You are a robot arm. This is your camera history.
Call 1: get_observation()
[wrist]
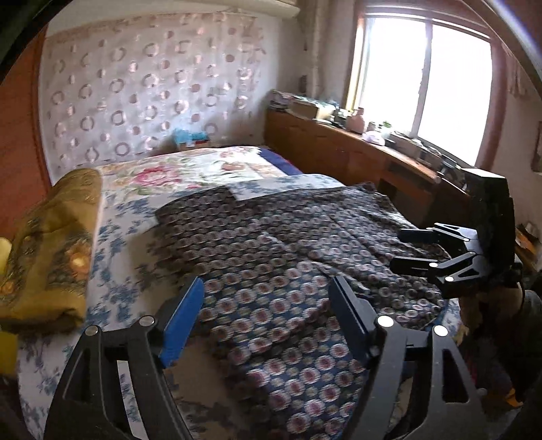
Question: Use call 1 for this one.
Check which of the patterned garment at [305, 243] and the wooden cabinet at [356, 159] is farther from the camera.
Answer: The wooden cabinet

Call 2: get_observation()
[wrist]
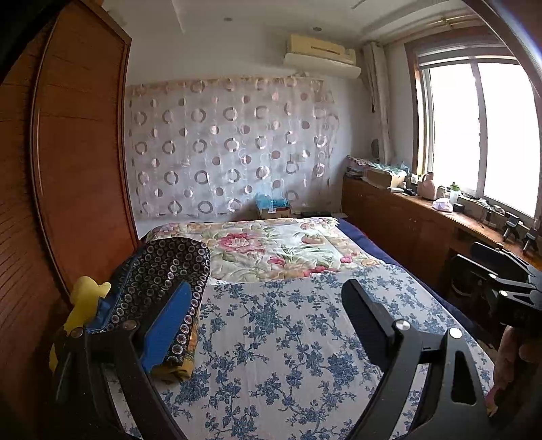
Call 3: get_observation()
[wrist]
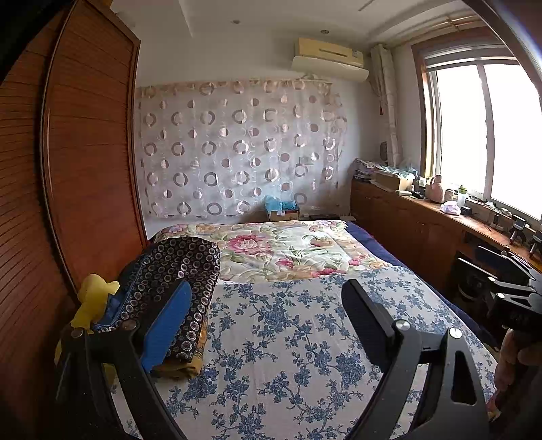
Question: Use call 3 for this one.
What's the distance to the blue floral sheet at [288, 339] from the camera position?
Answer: ~0.323 metres

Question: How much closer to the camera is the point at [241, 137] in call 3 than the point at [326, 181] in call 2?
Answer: 0.311 metres

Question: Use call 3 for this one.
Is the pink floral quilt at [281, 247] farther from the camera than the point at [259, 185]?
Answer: No

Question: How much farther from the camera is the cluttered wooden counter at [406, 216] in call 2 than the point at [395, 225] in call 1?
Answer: 1.077 metres

